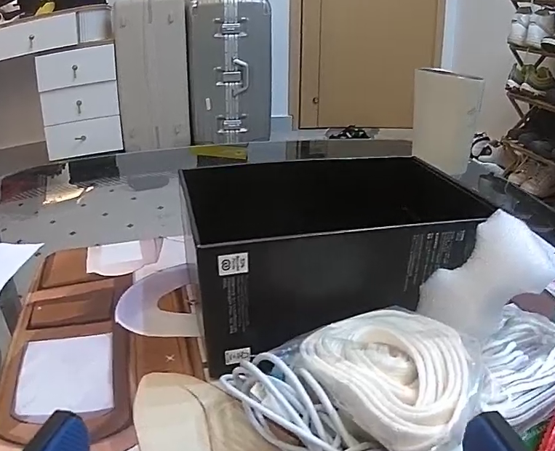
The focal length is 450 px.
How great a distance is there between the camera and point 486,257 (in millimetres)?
196

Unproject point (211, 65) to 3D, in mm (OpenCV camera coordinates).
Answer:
(-274, -676, 1784)

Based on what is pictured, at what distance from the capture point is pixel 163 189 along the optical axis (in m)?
0.47

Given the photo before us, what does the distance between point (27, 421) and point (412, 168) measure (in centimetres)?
30.8

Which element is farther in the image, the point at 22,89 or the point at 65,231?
the point at 22,89

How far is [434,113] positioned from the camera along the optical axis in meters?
0.49

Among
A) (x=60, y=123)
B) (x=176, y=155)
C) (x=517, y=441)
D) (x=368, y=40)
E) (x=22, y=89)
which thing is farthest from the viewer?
(x=368, y=40)

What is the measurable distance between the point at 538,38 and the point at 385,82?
1177mm

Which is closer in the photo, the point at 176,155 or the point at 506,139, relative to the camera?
the point at 176,155

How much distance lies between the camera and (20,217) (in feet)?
1.38

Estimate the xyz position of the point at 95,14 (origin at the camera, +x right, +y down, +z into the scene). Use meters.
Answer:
(-0.747, -0.902, 1.615)

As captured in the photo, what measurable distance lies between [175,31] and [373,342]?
179.6cm

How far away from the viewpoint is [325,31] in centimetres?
230.9

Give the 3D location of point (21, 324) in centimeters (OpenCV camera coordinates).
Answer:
(-16.7, 6.0, 25.2)

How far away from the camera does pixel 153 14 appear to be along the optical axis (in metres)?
1.64

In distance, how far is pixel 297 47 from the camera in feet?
7.60

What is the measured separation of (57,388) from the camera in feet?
0.67

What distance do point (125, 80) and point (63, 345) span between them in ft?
5.67

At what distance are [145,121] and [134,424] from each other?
181.1cm

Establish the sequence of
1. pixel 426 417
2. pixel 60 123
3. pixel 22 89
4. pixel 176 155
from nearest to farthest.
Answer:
pixel 426 417, pixel 176 155, pixel 60 123, pixel 22 89

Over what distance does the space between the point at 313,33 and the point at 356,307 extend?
236.0cm

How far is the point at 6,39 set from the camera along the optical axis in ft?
4.92

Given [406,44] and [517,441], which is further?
[406,44]
